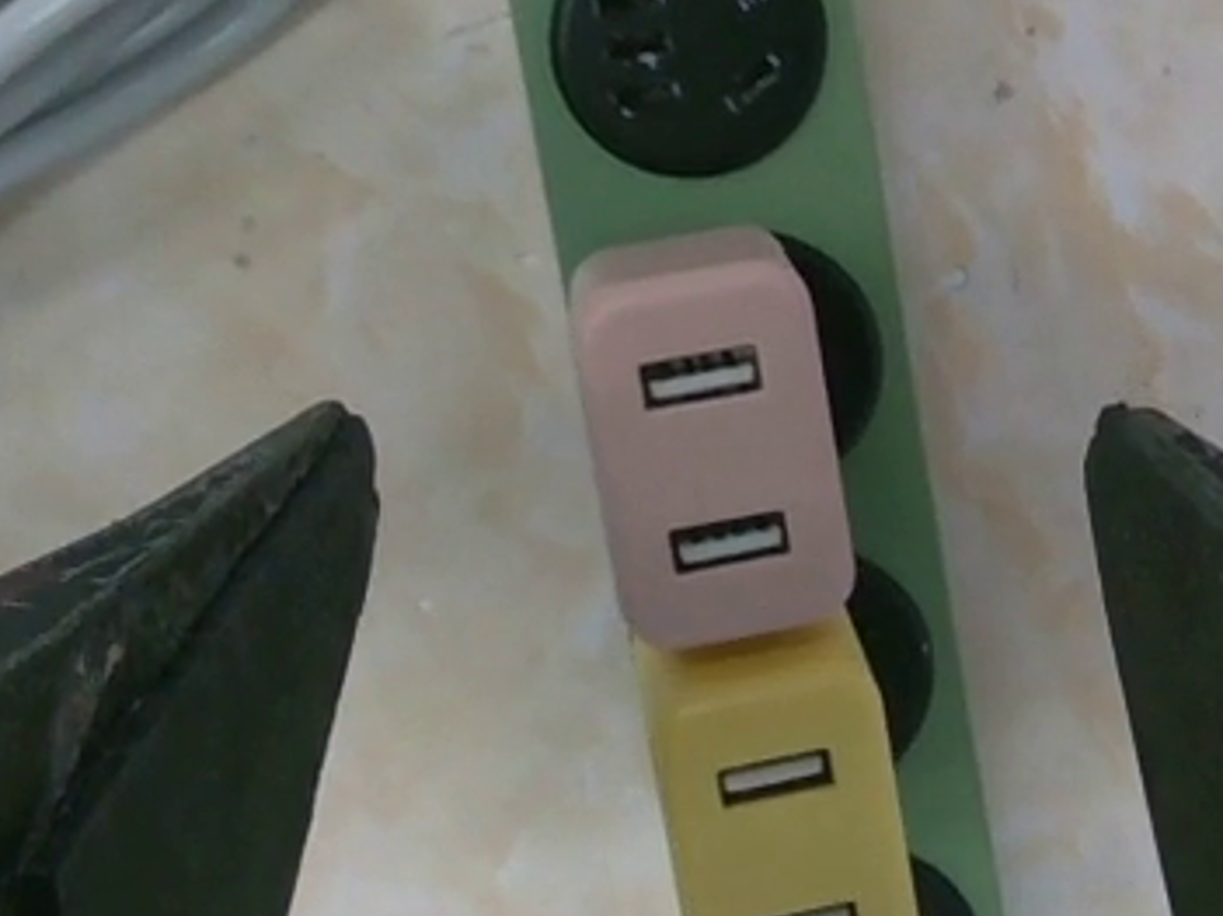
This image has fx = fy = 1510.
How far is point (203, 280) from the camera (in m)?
0.224
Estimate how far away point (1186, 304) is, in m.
0.244
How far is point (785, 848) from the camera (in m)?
0.162
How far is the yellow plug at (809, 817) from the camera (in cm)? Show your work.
True size ≈ 2.5 cm
Edge pixels: (669, 844), (898, 800)
Size in the image = sqrt((898 - 669)^2 + (844 - 800)^2) = 233 px
Depth = focal length * true size / size in the image = 1510 * 2.5 / 233 = 16.2 cm
